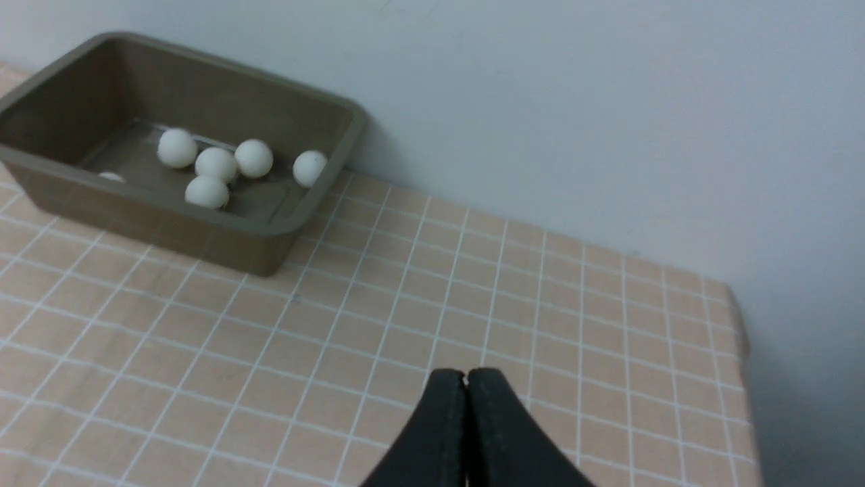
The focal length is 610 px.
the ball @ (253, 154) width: 37mm
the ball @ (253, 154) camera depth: 656mm
